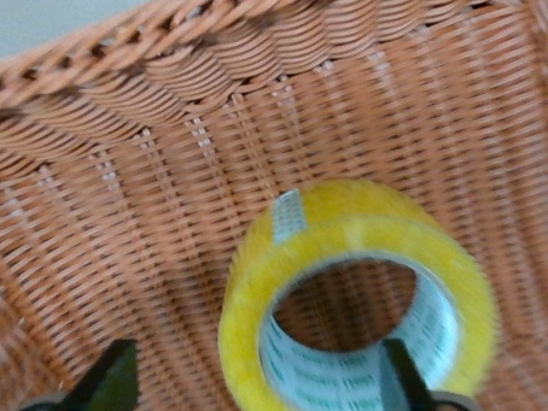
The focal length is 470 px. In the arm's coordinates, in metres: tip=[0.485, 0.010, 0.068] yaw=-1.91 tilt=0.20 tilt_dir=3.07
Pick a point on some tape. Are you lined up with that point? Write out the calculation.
Tape: pixel (261, 367)
Where the gripper would land: (259, 336)
Offset right in the picture ~ 0.000 m
Offset up in the picture ~ -0.015 m
Picture right, in the arm's axes = (cos(yaw), sin(yaw)) = (cos(-1.91), sin(-1.91)) = (-0.333, -0.943)
Picture up, in the arm's axes = (-sin(yaw), cos(yaw)) = (0.943, -0.333)
Move = offset right * picture right + offset up * picture up = 0.000 * (-0.333, -0.943) + (-0.015) * (0.943, -0.333) = (-0.014, 0.005) m
Goal = tip + move = (0.485, 0.010) + (-0.014, 0.005) = (0.471, 0.015) m
Length of the move = sqrt((-0.014)**2 + 0.005**2) = 0.015 m
Lined up (within 0.02 m)? 0.015 < 0.02, so yes
